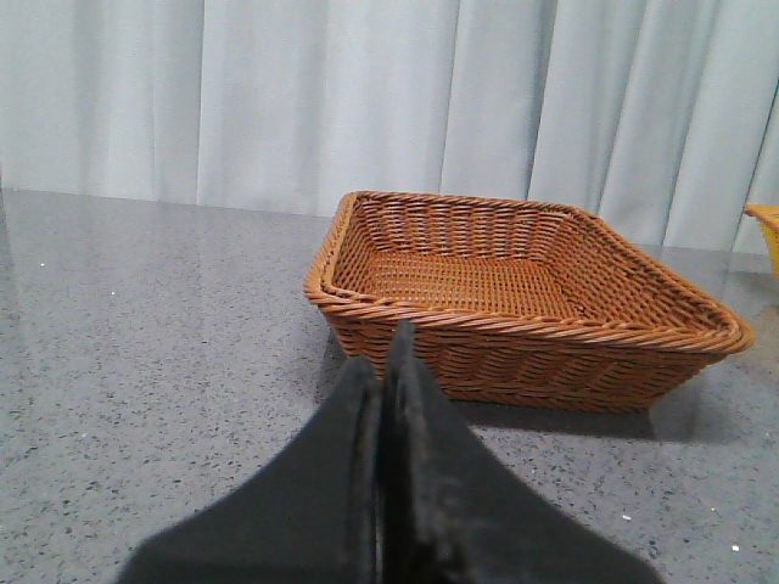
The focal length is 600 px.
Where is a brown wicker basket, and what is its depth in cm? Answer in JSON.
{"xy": [522, 327], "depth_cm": 29.5}
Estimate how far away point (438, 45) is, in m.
0.720
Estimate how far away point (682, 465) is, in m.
0.308
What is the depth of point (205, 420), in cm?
31.0
